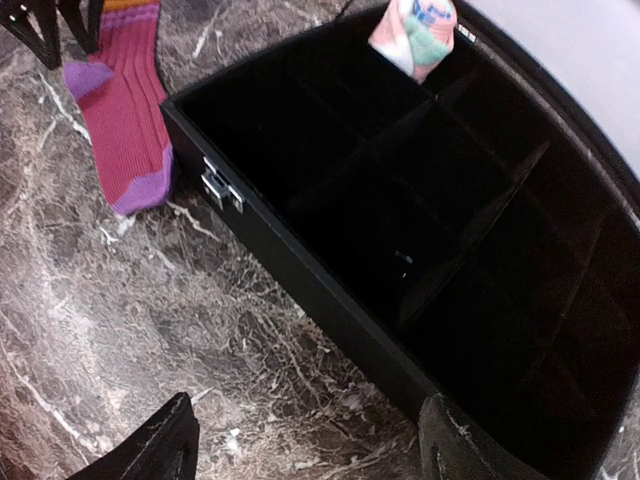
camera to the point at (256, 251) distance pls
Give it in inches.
8.2 in

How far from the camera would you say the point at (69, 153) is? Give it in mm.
227 mm

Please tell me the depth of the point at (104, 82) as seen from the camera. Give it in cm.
24.6 cm

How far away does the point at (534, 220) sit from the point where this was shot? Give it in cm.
24.5 cm

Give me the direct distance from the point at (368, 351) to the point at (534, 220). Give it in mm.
192 mm

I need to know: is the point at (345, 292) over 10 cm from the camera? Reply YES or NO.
YES

